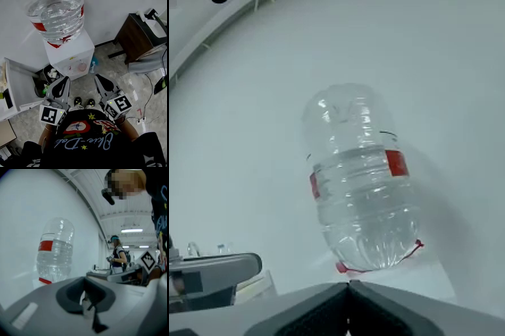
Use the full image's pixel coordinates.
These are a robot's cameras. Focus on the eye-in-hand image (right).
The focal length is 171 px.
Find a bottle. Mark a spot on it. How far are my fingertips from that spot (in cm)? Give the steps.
Where the fingertips would meet: at (338, 275), depth ≈ 10.7 cm
Bottle: at (362, 184), depth ≈ 33.4 cm
Forward = object depth - fingertip depth = 33.4 - 10.7 = 22.7 cm
Right of the fingertips ≈ 3.3 cm
Down from the fingertips ≈ -7.3 cm
Total distance = sqrt(forward^2 + right^2 + down^2) = sqrt(22.7^2 + 3.3^2 + (-7.3)^2) = 24.1 cm
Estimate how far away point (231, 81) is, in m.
0.83
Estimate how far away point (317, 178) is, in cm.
36.4
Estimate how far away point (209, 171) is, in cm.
82.2
